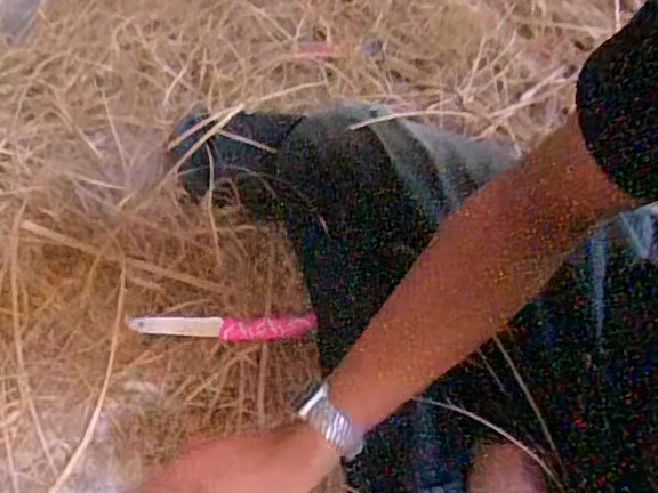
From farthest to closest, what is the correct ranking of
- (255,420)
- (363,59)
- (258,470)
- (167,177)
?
(363,59) > (167,177) > (255,420) > (258,470)

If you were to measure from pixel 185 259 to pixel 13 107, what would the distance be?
297mm

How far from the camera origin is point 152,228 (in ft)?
2.320

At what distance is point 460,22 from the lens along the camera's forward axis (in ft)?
2.800

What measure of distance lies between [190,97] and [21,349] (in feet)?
1.134

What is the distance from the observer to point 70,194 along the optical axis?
28.54 inches

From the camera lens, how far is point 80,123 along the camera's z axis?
783mm

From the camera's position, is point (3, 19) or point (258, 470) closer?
point (258, 470)

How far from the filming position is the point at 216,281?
2.299 ft

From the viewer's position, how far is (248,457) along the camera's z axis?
1.566 feet

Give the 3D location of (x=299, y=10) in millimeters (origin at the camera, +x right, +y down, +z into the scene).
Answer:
(-38, -301, 850)

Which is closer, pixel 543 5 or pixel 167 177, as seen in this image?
pixel 167 177

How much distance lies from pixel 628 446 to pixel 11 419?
55.0cm

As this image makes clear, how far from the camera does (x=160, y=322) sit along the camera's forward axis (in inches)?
26.30

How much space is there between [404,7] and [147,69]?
335mm

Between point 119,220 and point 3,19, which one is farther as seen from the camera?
point 3,19

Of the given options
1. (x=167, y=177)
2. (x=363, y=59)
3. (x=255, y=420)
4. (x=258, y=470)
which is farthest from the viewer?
(x=363, y=59)

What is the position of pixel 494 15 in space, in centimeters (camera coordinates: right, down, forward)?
(20.8, -29.2, 85.5)

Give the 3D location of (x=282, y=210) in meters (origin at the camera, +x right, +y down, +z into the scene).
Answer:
(-0.049, -0.038, 0.701)

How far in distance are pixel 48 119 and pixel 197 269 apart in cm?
27.5

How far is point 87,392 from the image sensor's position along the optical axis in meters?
0.659

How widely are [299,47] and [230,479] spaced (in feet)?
1.793

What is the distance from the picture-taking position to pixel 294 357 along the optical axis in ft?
2.165
